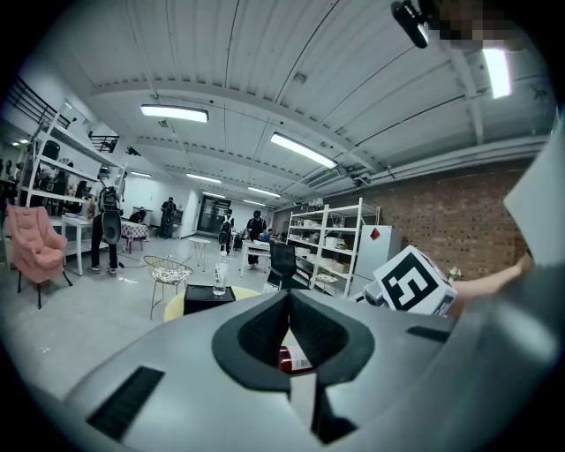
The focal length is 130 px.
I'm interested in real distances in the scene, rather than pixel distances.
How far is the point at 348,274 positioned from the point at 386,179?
6.358 feet

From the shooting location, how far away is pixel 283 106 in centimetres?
155.1

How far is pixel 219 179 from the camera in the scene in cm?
438.4

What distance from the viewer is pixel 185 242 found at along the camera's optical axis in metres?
4.450

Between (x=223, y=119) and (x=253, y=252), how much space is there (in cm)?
279.1

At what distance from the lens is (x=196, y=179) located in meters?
4.535

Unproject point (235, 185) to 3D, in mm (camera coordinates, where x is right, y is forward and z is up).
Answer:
(-1861, 4808, 1408)

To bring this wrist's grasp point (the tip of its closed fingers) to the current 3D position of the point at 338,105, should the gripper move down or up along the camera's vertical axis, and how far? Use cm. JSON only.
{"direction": "up", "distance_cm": 160.7}

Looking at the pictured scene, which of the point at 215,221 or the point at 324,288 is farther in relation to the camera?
the point at 215,221

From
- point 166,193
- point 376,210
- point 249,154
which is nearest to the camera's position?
point 376,210

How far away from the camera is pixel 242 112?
1.731m

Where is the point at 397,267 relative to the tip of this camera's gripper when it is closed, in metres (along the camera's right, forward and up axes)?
(0.129, 0.018, -0.002)

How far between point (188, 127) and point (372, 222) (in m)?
4.343

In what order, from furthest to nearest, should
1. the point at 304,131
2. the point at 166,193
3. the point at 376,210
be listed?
1. the point at 166,193
2. the point at 376,210
3. the point at 304,131

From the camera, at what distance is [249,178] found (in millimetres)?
4642

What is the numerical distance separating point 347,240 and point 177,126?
4.638 m

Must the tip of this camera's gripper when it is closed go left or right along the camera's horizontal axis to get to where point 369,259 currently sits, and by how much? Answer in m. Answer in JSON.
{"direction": "right", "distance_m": 1.326}

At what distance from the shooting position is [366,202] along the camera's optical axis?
272.1 cm

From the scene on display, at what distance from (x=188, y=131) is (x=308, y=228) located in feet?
12.235

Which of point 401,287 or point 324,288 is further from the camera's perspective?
point 324,288

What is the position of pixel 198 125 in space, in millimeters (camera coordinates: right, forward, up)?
(-1713, 2029, 1937)

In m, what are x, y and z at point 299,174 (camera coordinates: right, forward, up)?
(0.456, 3.741, 1.414)

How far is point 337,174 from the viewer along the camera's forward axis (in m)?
2.688

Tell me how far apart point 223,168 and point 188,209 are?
2.323 metres

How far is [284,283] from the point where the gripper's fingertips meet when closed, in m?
1.880

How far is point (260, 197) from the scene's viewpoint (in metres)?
5.156

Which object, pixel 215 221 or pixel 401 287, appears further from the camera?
pixel 215 221
